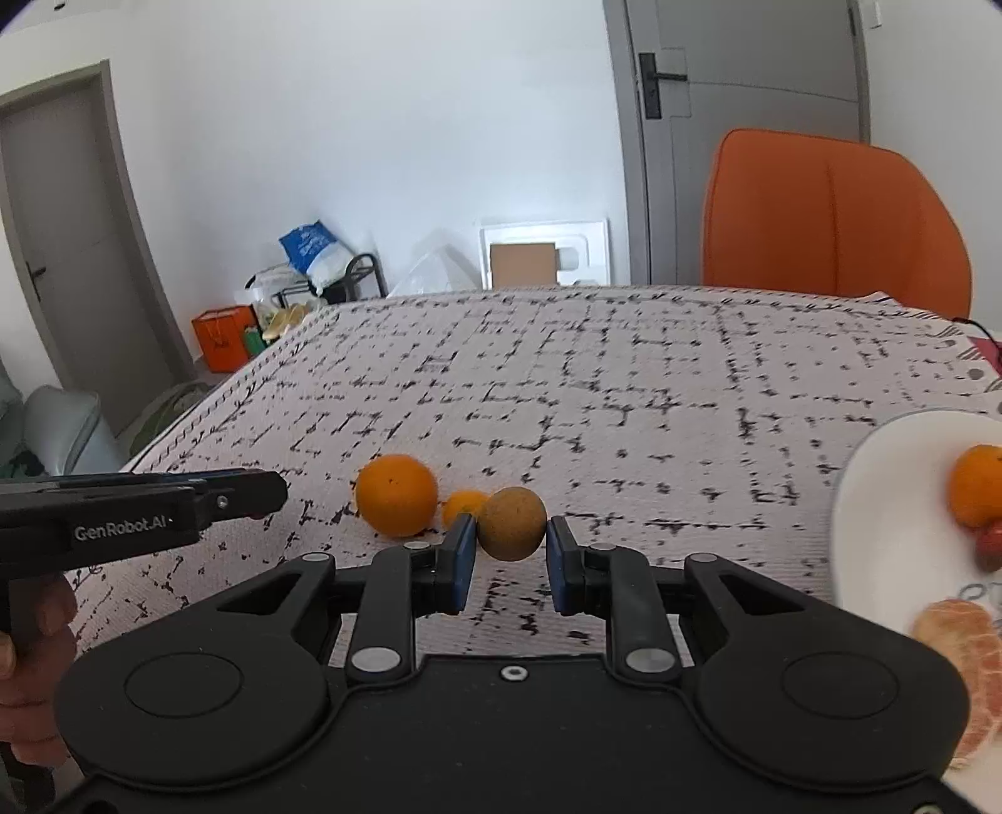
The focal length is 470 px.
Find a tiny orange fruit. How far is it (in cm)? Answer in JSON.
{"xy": [394, 487], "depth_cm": 19.7}
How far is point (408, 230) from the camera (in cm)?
171.1
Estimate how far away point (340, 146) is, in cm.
155.1
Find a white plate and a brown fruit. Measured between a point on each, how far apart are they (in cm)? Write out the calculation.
White plate: pixel (902, 555), depth ≈ 13.9 cm
Brown fruit: pixel (513, 518), depth ≈ 12.7 cm
Difference across the image ≈ 16.6 cm
Depth difference = 13.9 - 12.7 = 1.2 cm
Straight-line distance = √(difference across the image² + depth difference²) = √(16.6² + 1.2²) = 16.6 cm
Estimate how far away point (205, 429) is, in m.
0.320
